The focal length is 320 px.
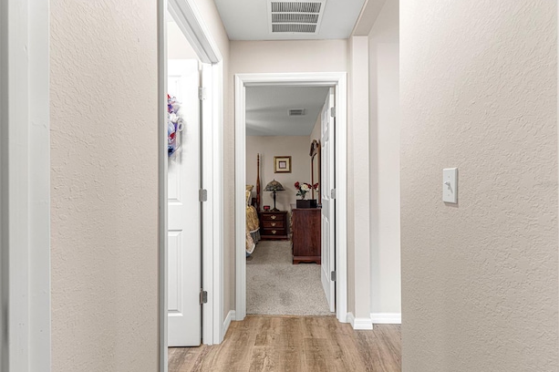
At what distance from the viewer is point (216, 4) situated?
86.1 inches

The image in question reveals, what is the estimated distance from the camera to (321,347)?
7.21 feet

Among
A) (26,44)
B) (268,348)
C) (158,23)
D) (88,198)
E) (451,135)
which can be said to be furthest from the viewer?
(268,348)

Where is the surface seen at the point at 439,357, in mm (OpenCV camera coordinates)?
(523, 560, 1057)

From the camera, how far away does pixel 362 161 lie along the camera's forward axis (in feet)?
8.21

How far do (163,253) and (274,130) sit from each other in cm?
575

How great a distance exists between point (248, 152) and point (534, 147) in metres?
6.86

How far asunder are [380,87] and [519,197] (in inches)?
82.5

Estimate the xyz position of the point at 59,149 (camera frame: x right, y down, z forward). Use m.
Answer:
(-0.46, -0.08, 0.67)

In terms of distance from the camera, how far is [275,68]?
2.68m

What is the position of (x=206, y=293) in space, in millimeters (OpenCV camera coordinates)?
(-503, 739, 2232)

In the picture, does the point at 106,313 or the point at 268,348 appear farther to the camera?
the point at 268,348

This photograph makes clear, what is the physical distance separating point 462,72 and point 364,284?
1.95m

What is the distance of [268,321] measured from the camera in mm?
2627

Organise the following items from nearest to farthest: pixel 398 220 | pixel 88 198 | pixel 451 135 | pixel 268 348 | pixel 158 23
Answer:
1. pixel 88 198
2. pixel 451 135
3. pixel 158 23
4. pixel 268 348
5. pixel 398 220

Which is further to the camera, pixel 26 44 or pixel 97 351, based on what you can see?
pixel 97 351

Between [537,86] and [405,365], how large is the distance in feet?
4.00

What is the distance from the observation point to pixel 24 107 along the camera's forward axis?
54 cm

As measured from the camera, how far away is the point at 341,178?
2.64 metres

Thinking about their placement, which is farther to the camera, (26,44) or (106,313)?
(106,313)

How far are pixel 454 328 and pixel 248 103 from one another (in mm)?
4230

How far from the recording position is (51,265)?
0.64m

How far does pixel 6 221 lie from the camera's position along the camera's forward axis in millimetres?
516
